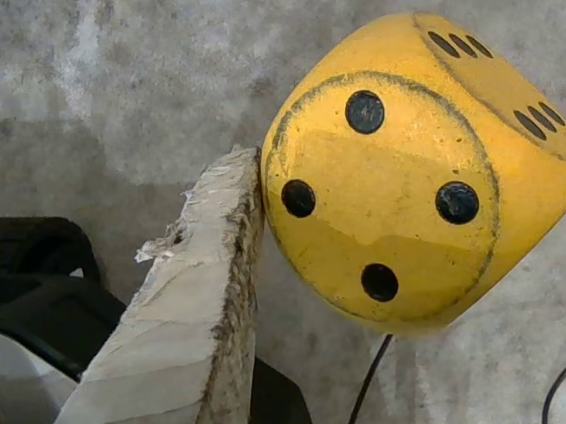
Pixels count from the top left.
> Which one is closer up, point (493,36) or the carpet at (34,17)?
point (493,36)
> Pick the farther one: point (560,17) or point (117,244).
point (117,244)
> How much distance separates the camera from point (554,387)? In millimetres, please. A rough figure will do. Digits only.
525
> Range to point (521,341)? In millimetres, please. A rough figure will do. Digits only.
517
> what is distance of point (293,34) to the camera
In millimetres, please. A rough figure will do. Digits only.
495
